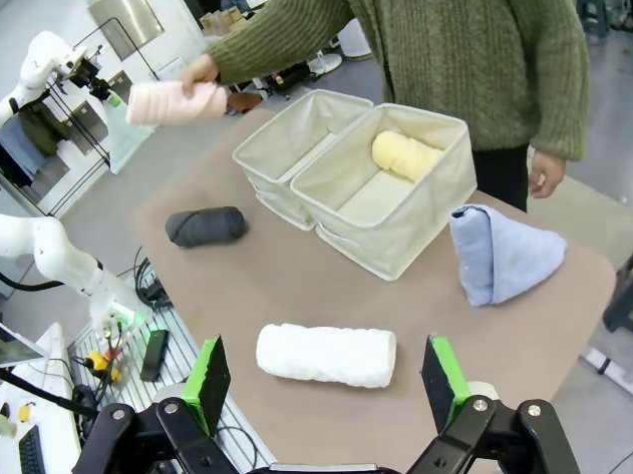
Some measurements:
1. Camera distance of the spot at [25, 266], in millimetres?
3295 millimetres.
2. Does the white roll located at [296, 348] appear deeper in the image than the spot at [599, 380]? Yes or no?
No.
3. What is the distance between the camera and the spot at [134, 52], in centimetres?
Its depth is about 349.9 centimetres.
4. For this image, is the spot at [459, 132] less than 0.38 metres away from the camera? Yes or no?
No.
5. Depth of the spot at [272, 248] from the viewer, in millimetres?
Roughly 767 millimetres.
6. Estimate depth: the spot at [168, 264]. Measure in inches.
The camera is 34.3 inches from the spot at [168, 264].
